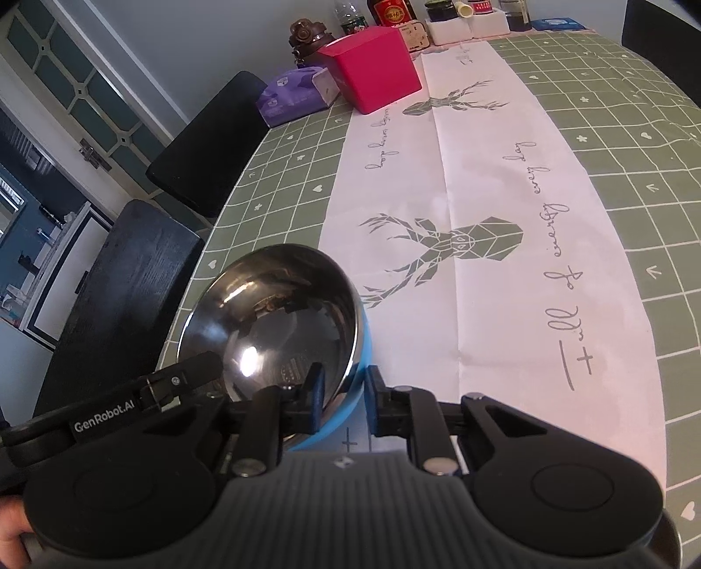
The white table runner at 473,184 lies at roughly 11.7 inches from the camera.
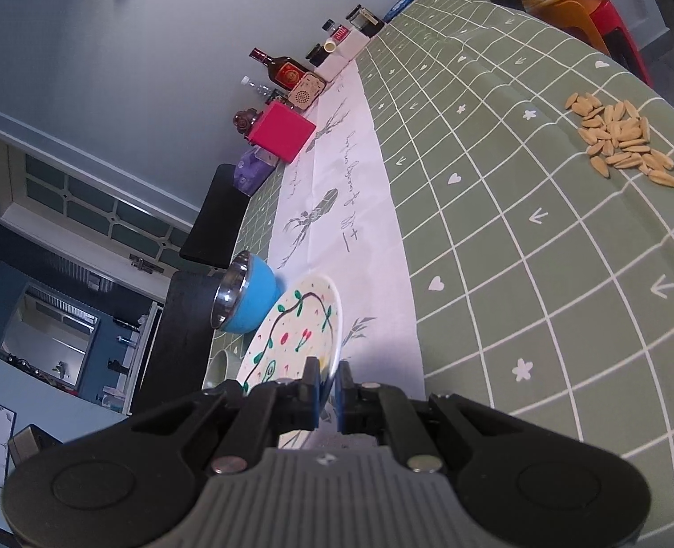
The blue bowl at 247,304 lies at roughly 16.8 inches from the camera.
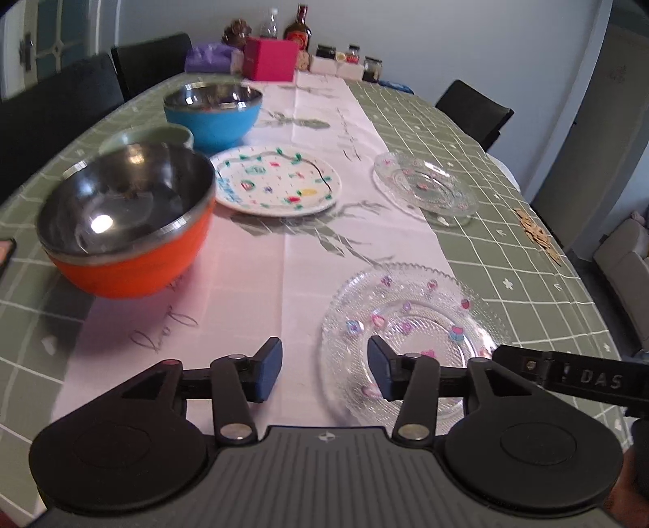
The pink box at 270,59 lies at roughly 24.3 inches from the camera.
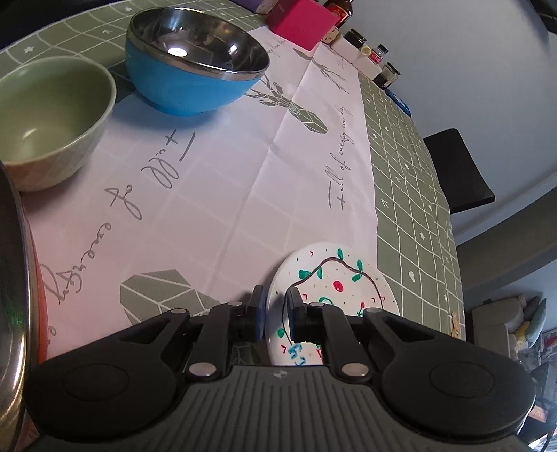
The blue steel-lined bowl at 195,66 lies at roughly 5.3 inches from the camera.
